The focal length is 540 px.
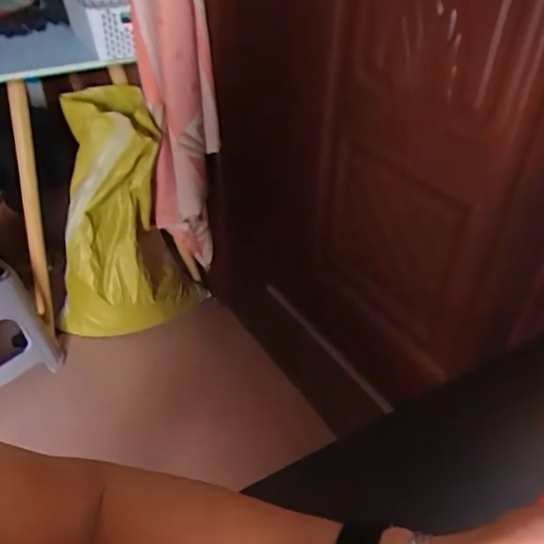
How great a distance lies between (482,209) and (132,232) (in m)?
0.796

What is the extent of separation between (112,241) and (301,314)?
0.676 metres

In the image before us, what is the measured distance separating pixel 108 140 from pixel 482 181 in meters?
0.820

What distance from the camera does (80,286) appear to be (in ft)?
4.472

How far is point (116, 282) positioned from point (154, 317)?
6.66 inches

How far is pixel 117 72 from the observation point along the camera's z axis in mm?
1276

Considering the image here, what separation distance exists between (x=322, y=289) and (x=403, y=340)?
285mm

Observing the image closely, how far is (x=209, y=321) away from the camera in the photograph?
5.574 ft

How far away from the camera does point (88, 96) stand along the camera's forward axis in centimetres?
126.2

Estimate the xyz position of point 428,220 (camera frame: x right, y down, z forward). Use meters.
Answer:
(0.358, -0.118, 1.224)

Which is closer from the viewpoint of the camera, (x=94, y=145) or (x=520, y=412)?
(x=520, y=412)

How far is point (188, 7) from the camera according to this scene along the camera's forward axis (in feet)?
3.195

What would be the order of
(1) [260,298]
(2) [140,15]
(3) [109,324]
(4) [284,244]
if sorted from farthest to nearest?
(1) [260,298] → (4) [284,244] → (3) [109,324] → (2) [140,15]

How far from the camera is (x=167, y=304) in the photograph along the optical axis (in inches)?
57.67

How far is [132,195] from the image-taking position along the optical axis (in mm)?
1253

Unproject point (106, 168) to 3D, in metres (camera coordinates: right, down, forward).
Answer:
(-0.394, -0.246, 1.275)

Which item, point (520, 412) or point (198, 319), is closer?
point (520, 412)

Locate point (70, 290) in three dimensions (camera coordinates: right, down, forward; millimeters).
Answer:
(-542, 49, 1440)

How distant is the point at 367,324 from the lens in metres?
1.629

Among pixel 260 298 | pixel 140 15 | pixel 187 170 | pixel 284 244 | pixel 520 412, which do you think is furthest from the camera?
pixel 260 298

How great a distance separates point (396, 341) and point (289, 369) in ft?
1.389

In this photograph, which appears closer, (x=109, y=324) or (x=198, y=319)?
(x=109, y=324)

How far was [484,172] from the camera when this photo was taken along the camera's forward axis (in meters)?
1.026
